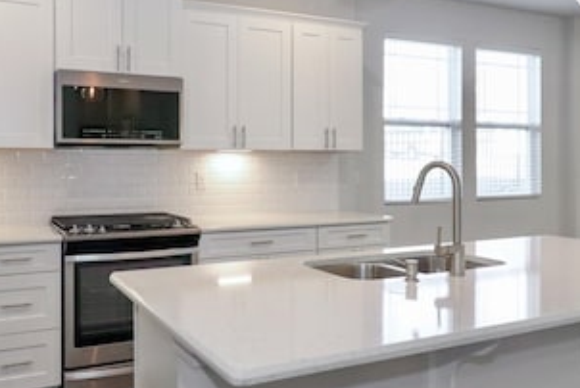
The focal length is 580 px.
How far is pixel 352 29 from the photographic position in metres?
4.46

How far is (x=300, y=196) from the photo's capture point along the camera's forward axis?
15.2ft

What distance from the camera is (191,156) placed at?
4.09 meters

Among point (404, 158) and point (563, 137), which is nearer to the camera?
point (404, 158)

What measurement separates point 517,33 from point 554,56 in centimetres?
60

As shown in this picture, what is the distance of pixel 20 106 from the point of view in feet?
10.5

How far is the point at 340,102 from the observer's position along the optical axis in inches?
174

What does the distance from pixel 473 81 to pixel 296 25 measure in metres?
2.30

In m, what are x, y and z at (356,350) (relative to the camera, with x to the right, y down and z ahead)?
(0.14, 0.34, 1.31)

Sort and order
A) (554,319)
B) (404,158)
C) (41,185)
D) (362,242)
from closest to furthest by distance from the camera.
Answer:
(554,319)
(41,185)
(362,242)
(404,158)

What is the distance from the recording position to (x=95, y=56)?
133 inches

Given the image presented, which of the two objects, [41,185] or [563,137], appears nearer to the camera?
[41,185]

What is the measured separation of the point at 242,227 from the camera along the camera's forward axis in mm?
3636

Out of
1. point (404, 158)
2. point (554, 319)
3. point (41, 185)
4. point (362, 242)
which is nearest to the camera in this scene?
point (554, 319)

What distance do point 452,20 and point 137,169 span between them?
3394 millimetres

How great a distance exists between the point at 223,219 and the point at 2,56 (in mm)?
1737

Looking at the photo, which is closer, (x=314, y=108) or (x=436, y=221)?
(x=314, y=108)

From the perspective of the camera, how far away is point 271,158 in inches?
176

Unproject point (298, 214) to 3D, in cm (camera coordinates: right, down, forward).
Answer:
(5, 15, 452)

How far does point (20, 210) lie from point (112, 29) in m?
1.28

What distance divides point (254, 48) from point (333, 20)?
2.41 feet

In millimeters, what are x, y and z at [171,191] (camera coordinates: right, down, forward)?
(-847, -24, 4017)

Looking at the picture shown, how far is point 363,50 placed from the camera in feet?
16.4
